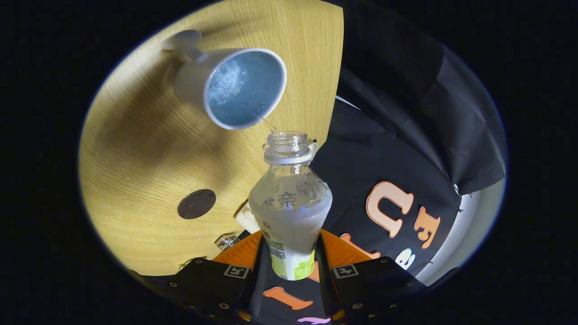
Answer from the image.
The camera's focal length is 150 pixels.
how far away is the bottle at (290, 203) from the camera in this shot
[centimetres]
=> 8.3cm
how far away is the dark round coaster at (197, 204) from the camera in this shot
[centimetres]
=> 27.0cm
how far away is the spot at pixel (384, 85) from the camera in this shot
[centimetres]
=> 68.3cm
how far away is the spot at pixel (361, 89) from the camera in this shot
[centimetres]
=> 79.4cm
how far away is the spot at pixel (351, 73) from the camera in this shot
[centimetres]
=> 74.5cm
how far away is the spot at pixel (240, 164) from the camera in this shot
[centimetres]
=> 32.5cm
